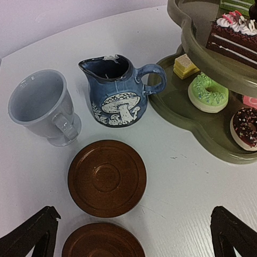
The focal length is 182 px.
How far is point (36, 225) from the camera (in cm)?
7.0
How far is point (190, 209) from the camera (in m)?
0.216
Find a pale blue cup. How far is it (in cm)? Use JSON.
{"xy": [41, 104], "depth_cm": 24.2}
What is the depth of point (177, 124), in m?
0.274
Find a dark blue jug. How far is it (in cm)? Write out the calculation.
Position in the image: (116, 93)
Edges: (89, 97), (166, 76)
Span in the image = √((166 - 89)² + (97 - 76)²) = 80 px
Actual span ≈ 11.1 cm
Depth = focal length × actual span / span in the image = 182 × 11.1 / 80 = 25.3 cm
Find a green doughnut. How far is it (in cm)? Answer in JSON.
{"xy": [208, 92], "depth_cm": 25.6}
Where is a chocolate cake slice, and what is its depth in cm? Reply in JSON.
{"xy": [239, 40], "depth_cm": 14.2}
